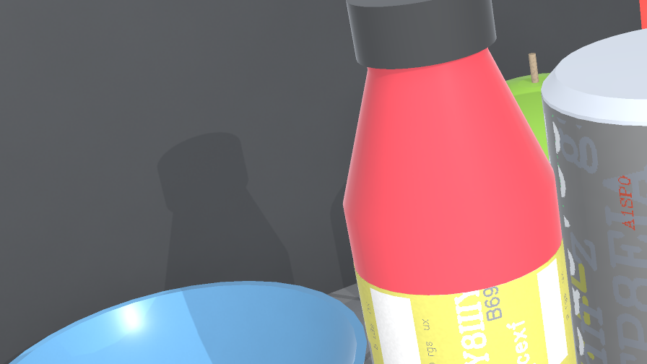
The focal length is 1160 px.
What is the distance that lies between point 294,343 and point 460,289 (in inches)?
5.85

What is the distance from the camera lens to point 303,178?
1.437 feet

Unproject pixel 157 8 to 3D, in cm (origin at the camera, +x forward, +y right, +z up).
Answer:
(39.8, -5.7, 6.0)

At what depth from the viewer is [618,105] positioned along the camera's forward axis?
0.270m

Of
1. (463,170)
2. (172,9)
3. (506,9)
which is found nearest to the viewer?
(463,170)

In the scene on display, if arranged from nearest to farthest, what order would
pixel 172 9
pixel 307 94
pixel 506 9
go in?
pixel 172 9, pixel 307 94, pixel 506 9

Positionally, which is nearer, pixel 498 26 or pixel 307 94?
pixel 307 94

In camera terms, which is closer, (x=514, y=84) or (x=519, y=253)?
(x=519, y=253)

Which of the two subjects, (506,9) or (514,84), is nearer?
(514,84)

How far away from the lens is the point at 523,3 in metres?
0.461

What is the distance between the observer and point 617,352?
0.295 m

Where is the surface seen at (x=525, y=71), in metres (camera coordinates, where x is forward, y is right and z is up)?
(0.469, 0.082, 0.045)

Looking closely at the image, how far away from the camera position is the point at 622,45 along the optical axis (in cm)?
31.1

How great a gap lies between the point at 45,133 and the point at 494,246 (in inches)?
8.02

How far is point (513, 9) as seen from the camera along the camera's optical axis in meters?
0.460

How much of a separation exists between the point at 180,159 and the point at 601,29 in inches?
7.39

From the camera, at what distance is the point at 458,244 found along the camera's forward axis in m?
0.236

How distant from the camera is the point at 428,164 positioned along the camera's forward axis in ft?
0.772

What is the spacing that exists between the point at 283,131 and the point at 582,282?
0.529ft

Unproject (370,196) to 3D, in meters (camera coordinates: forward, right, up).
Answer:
(0.243, 0.010, -0.003)

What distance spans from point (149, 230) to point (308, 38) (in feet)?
0.299

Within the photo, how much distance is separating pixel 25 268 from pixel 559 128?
202mm

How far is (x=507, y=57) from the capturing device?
18.27 inches
